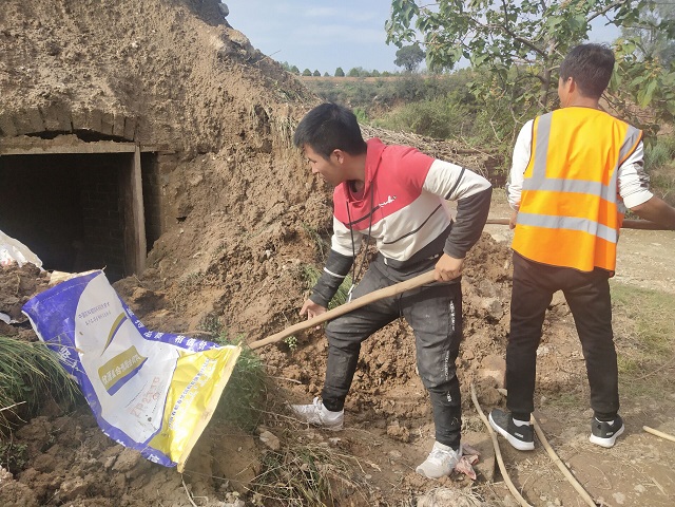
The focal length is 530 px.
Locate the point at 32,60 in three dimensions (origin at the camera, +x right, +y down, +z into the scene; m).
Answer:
(-2.47, -1.56, 4.30)

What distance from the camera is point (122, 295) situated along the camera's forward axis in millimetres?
3887

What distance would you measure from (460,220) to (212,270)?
2.27 meters

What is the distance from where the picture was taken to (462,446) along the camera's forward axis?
2.91 metres

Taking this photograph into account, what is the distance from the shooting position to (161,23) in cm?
521

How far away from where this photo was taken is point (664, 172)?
1077 cm

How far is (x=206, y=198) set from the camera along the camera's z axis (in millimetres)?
4637

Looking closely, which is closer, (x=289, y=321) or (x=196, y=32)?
(x=289, y=321)

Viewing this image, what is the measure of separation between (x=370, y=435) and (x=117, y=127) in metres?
3.19

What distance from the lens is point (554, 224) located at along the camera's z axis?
107 inches

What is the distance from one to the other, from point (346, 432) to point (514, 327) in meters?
1.11

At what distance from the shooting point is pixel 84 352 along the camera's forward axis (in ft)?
8.02

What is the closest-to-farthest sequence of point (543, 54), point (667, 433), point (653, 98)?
point (667, 433) < point (653, 98) < point (543, 54)

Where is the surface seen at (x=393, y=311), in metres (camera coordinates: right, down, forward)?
(0.29, 0.29, 2.70)

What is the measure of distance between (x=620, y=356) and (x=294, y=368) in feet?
8.38

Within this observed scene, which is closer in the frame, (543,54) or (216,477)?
(216,477)

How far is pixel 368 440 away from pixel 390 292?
983mm

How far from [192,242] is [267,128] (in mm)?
1241

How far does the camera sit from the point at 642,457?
2.97m

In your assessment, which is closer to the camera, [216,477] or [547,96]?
[216,477]

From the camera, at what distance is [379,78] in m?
38.0

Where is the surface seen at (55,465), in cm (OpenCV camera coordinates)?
(-111, 83, 209)

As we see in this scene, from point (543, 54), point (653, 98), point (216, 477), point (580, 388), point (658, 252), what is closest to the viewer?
point (216, 477)
